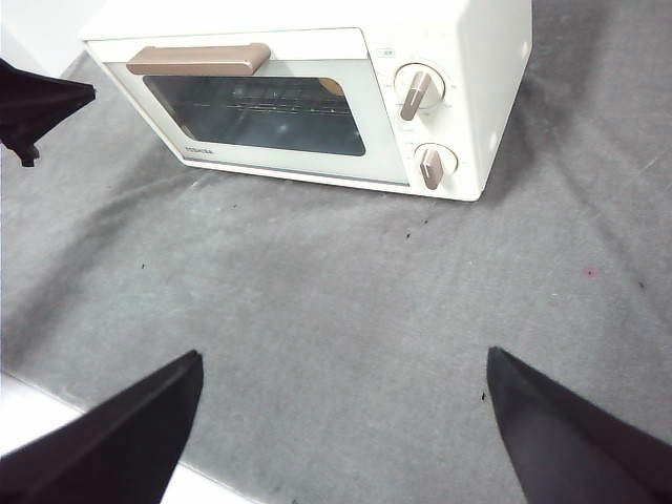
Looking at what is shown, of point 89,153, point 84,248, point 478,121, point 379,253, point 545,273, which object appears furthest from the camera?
point 89,153

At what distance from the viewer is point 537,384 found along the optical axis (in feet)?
0.324

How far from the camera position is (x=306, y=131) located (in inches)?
18.48

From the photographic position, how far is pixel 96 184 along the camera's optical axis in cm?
65.9

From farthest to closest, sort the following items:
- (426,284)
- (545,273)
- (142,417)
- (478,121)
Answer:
(426,284) > (545,273) > (478,121) > (142,417)

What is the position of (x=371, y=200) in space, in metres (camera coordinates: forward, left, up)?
(0.494, -0.028, 0.053)

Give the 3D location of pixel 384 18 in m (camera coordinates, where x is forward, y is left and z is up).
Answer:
(0.303, -0.026, 0.148)

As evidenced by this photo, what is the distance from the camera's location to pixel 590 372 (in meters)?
0.342

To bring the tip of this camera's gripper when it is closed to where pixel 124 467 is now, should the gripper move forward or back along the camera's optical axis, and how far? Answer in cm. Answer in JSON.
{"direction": "back", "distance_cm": 3.6}

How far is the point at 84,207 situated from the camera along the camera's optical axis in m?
0.639

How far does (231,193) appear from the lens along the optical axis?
0.565 meters

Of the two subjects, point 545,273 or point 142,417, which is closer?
point 142,417

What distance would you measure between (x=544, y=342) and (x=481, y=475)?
0.356 feet

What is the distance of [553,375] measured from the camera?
1.144ft

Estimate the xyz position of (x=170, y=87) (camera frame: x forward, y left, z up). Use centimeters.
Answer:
(50.5, 18.4, 17.3)

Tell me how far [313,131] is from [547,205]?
228 millimetres

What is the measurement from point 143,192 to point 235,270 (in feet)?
0.703

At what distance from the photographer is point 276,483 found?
0.366m

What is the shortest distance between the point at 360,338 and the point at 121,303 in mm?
280

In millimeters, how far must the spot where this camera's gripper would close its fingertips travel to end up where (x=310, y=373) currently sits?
296

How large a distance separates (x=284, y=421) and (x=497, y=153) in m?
0.325

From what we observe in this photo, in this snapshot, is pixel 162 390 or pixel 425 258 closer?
pixel 162 390

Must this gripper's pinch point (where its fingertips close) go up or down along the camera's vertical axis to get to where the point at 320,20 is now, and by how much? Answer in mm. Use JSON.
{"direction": "up", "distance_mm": 187}

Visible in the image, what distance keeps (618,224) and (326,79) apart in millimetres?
269

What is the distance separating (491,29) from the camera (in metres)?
0.351

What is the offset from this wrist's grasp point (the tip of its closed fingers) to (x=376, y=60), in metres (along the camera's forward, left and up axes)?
(0.207, -0.021, 0.162)

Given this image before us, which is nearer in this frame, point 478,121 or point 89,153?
point 478,121
